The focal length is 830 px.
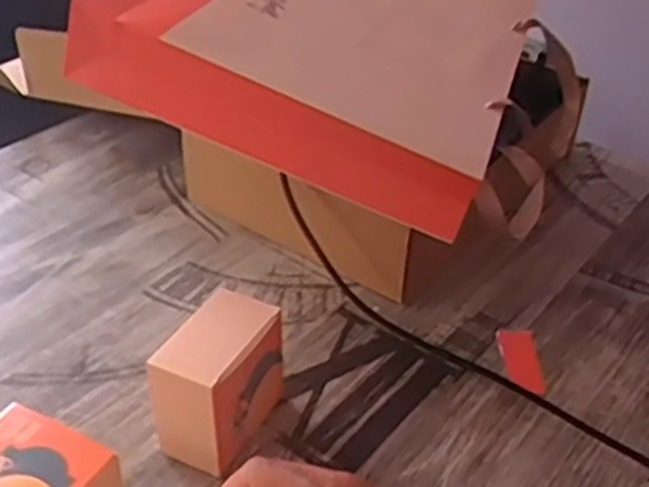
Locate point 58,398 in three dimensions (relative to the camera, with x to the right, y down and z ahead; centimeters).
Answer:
(-19.7, 11.5, 61.5)

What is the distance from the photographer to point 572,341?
2.200 ft

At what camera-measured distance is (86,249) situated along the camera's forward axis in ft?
2.491

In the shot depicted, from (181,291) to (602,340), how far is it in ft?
1.178

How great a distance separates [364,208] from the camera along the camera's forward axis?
2.171 feet

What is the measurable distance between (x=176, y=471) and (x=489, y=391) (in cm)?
23.8

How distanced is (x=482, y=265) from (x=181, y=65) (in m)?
0.314

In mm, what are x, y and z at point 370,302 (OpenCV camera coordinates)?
(40, 52, 727)

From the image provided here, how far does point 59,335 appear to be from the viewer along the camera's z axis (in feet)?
2.180

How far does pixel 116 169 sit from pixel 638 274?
53.4 centimetres

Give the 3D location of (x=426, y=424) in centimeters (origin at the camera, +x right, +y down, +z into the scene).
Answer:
(7.4, 13.2, 60.2)

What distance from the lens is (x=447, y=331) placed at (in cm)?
68.3

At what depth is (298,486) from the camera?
0.422 m

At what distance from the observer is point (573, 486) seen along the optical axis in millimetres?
563

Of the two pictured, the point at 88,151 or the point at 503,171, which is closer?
the point at 503,171

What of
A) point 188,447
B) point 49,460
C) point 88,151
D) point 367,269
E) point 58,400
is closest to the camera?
point 49,460

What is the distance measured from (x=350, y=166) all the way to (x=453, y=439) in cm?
21.9

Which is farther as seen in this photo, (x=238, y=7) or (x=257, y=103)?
(x=238, y=7)

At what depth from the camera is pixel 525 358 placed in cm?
65.5

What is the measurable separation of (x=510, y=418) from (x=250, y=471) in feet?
0.823

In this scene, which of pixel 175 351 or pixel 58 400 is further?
pixel 58 400

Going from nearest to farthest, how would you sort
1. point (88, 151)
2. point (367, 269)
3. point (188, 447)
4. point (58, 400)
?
point (188, 447)
point (58, 400)
point (367, 269)
point (88, 151)

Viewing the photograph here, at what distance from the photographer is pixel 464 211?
0.641m
